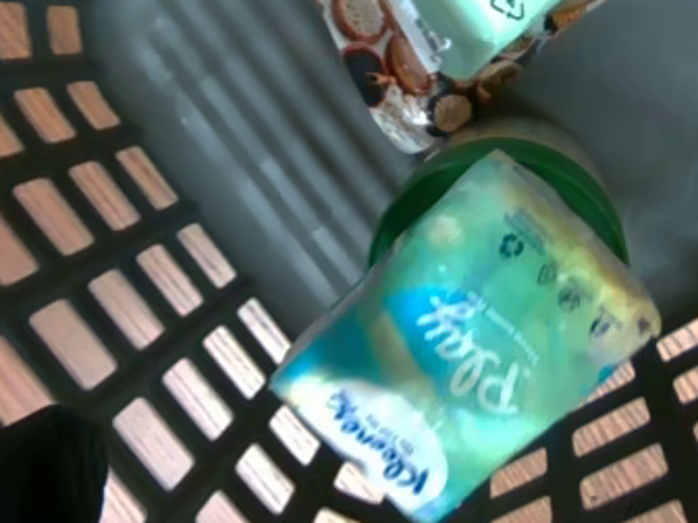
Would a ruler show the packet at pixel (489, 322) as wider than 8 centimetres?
No
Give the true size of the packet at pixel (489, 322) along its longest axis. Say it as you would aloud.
Eight centimetres
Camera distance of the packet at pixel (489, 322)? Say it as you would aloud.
Fourteen centimetres
